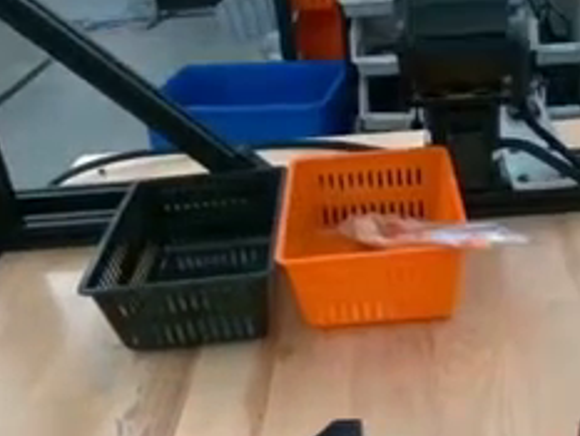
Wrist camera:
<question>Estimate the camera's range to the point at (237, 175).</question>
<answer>58.7 cm</answer>
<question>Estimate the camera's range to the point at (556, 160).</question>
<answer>59.3 cm</answer>
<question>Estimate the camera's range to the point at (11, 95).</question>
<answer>373.3 cm</answer>
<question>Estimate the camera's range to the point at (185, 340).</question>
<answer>48.9 cm</answer>
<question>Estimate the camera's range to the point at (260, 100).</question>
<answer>241.3 cm</answer>
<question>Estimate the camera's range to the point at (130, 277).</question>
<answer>53.7 cm</answer>
